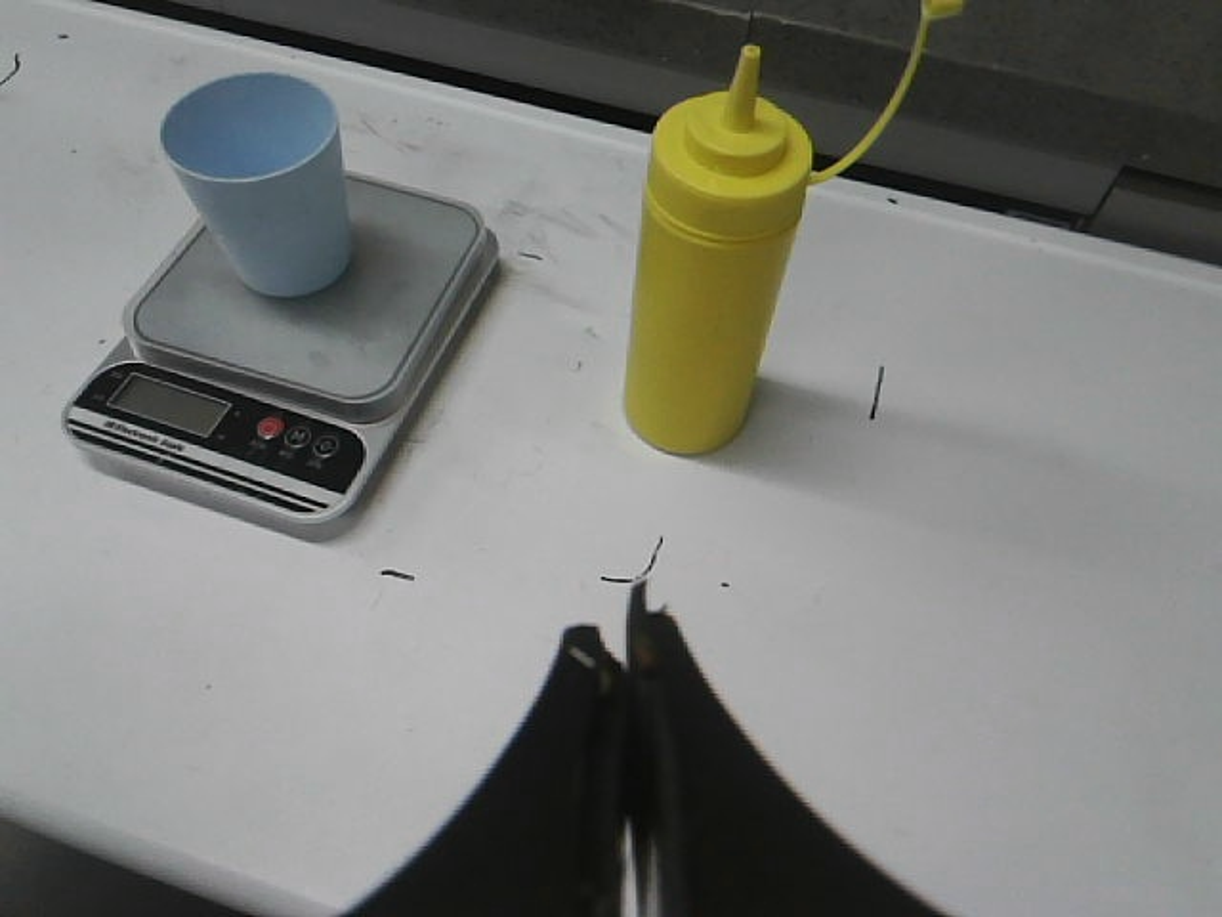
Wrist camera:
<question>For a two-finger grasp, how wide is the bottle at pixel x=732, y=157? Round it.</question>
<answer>about 6 centimetres</answer>
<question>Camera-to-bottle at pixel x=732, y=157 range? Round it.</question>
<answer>about 33 centimetres</answer>
